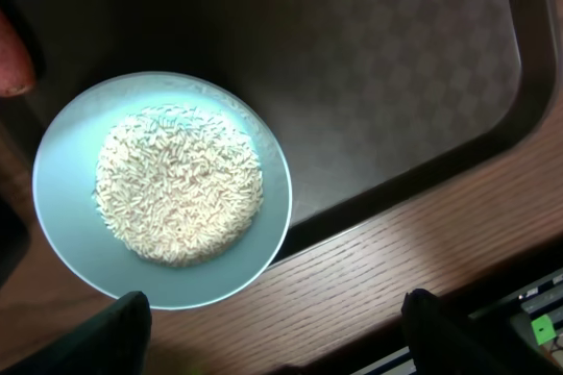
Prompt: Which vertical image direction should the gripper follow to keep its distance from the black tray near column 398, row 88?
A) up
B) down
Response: B) down

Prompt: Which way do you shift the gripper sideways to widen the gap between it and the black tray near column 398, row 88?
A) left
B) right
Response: A) left

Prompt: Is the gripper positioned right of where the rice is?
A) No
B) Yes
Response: B) Yes

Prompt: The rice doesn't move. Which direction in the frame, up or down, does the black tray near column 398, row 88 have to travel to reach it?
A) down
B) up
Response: A) down

